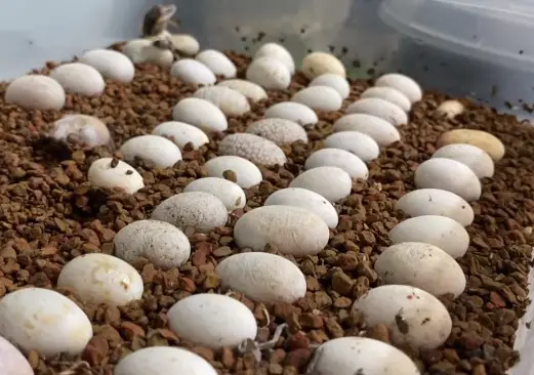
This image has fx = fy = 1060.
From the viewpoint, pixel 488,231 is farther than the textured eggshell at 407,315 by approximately 7.5 cm.
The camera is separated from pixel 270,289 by 29.5 cm.
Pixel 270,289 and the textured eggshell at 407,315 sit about 3.9 cm from each other.
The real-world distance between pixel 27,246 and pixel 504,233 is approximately 15.9 cm.
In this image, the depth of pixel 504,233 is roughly 36.1 cm.
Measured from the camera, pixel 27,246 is 32.8 cm away.
